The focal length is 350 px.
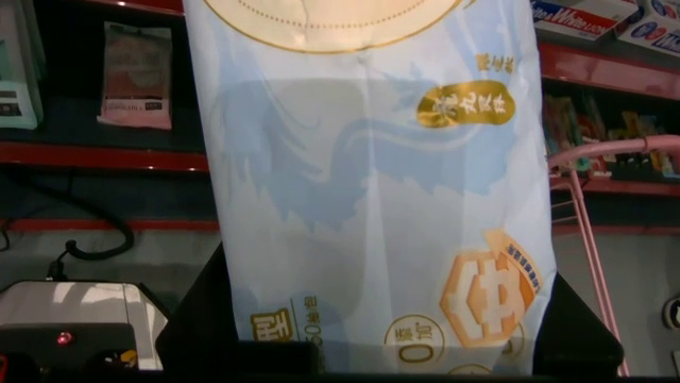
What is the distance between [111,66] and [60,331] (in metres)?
0.614

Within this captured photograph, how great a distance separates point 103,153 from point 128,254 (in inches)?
19.57

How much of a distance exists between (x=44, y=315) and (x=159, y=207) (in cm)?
35.5

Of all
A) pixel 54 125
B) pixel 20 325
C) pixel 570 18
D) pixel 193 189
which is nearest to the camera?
pixel 570 18

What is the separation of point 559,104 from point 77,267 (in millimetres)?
1447

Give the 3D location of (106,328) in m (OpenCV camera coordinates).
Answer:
(-0.543, 0.316, 0.813)

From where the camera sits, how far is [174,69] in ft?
2.253

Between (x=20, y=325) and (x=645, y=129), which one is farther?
(x=645, y=129)

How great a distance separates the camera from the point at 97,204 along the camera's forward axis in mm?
960

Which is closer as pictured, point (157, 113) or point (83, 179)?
point (157, 113)

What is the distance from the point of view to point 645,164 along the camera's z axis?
1.041 m

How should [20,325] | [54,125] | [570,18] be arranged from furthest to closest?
[20,325] > [54,125] > [570,18]

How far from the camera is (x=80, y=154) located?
628mm

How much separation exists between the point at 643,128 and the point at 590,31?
0.954 meters

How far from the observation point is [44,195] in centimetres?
91.8

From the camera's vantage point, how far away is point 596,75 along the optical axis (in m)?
0.461

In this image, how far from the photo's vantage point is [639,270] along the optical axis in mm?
1605

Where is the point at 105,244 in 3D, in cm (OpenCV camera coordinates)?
(-67.7, 14.7, 100.8)

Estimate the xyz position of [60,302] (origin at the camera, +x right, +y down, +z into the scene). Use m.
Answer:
(-0.665, 0.261, 0.827)

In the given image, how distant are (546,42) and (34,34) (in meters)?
0.800

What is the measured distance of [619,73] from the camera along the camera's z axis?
467 millimetres

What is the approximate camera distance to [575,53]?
17.01 inches
